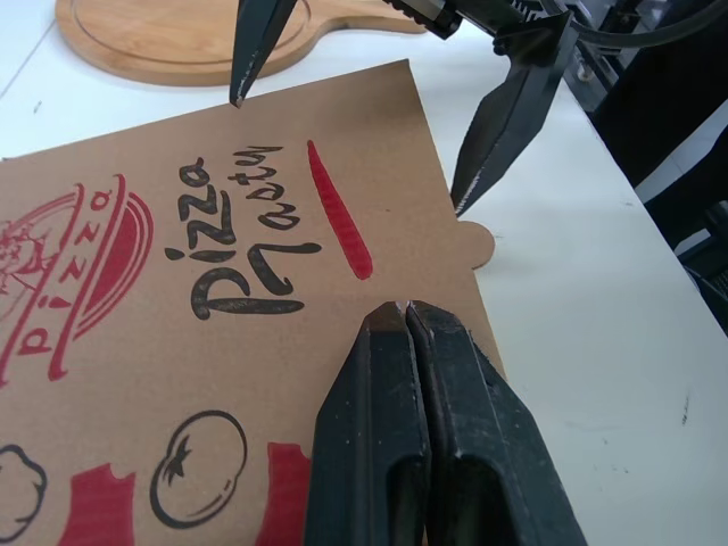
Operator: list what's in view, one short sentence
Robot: A printed cardboard pizza box, a round wooden board with a handle, a white table, and black gripper fingers are in view.
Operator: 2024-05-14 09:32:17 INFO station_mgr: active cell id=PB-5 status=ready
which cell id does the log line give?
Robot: The active cell id is PB-5.
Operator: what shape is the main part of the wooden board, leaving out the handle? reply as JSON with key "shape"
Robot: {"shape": "round"}
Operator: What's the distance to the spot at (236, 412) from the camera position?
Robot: The camera is 9.9 cm from the spot at (236, 412).
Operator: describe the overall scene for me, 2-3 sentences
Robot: A brown cardboard pizza box with red and black printing lies on a white tabletop, with a wooden board behind it. Black gripper fingers reach in from the bottom of the frame, and another dark gripper with its jaws apart is at the top. Some dark equipment shows past the table edge at the upper right.
